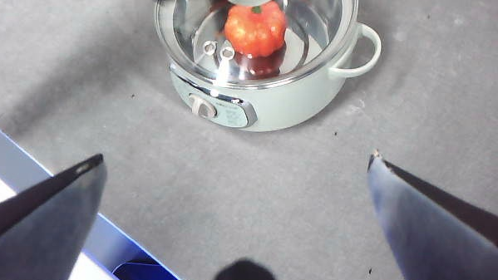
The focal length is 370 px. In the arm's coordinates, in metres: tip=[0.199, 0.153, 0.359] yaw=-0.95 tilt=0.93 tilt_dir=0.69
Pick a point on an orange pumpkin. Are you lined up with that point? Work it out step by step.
Orange pumpkin: pixel (256, 29)
Spot straight below the gripper: (262, 274)
Error right in the picture ≈ 0.001 m
Error up in the picture ≈ 0.266 m
Picture right, in the arm's axes = (cos(yaw), sin(yaw)) = (cos(-0.95), sin(-0.95)) = (0.582, -0.813)
Picture up, in the arm's axes = (-sin(yaw), cos(yaw)) = (0.813, 0.582)
Move = error right × picture right + error up × picture up = 0.001 × (0.582, -0.813) + 0.266 × (0.813, 0.582) = (0.217, 0.154) m
Goal = tip + move = (0.199, 0.153) + (0.217, 0.154) = (0.416, 0.307) m
Distance to move = √(0.217² + 0.154²) = 0.266 m
Lined up (within 0.02 m)? 0.266 ≥ 0.02, so no
